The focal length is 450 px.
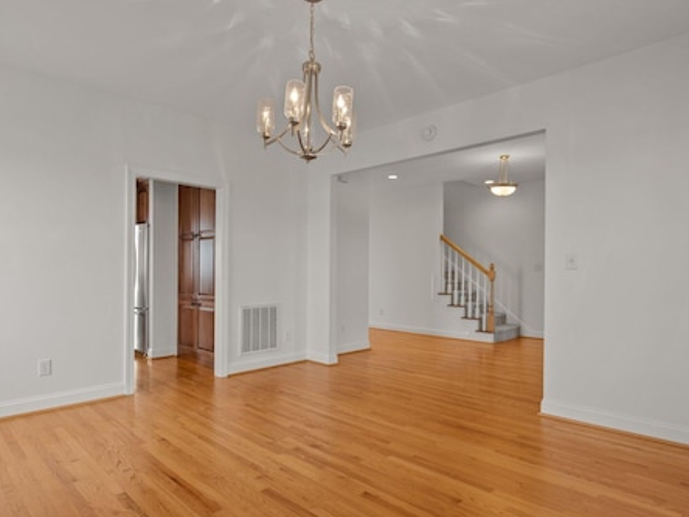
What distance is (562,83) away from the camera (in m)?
3.99

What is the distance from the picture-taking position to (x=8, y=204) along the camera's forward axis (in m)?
3.58

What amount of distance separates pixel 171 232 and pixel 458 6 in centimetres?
484

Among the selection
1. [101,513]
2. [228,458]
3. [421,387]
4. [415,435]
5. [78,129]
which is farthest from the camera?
[421,387]

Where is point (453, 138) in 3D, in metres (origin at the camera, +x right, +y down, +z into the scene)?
(1.08, -1.19, 4.65)

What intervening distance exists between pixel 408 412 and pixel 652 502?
180 centimetres

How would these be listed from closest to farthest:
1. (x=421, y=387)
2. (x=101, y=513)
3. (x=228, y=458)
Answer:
(x=101, y=513)
(x=228, y=458)
(x=421, y=387)

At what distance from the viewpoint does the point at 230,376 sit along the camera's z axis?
16.7 feet

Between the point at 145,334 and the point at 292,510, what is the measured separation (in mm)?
4631

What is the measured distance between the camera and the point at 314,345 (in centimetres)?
601

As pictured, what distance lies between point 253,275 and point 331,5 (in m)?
3.28

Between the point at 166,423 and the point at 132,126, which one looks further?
the point at 132,126

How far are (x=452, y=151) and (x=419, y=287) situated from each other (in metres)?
4.46

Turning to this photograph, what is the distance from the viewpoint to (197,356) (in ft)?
20.0

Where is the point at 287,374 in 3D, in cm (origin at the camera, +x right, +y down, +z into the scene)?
(-67, 136, 522)

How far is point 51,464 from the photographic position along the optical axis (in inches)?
106

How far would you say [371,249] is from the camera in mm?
9713

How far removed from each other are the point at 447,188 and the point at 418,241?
3.96ft

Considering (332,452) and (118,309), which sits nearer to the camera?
(332,452)

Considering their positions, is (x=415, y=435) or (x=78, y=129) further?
(x=78, y=129)

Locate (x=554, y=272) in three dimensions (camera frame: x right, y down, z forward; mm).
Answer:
(1783, 124, 4011)

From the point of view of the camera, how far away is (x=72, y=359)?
12.9 feet

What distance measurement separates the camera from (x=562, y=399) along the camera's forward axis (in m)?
3.91
